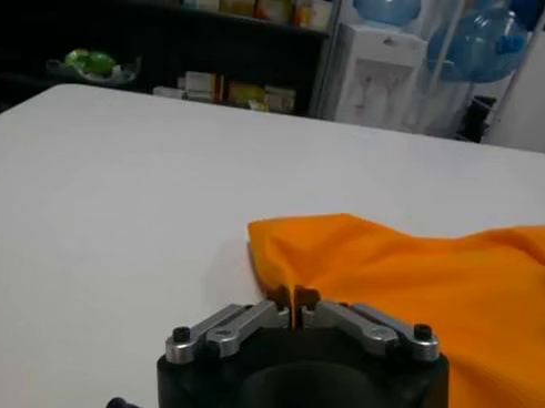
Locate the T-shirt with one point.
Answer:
(436,288)

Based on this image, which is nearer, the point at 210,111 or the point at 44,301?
the point at 44,301

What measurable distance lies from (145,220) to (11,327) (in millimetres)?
119

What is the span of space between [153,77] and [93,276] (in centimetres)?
174.7

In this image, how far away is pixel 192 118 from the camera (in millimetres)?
507

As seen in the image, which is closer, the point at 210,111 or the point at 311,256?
the point at 311,256

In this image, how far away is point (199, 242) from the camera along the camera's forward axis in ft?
0.913

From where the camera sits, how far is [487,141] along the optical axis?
202.0cm

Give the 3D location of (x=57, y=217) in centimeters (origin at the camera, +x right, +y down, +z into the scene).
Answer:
(-16.5, 1.1, 27.8)

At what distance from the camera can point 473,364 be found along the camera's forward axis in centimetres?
22.7

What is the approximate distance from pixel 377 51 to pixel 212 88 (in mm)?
754

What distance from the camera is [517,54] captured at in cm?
134.0

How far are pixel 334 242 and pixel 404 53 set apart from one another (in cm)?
136.9

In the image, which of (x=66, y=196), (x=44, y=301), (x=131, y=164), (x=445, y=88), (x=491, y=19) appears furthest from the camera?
(x=445, y=88)

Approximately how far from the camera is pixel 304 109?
6.015 ft

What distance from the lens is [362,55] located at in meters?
1.404

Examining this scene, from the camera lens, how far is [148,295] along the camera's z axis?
0.739 feet

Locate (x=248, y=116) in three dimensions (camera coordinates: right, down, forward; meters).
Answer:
(-0.037, -0.130, 0.548)
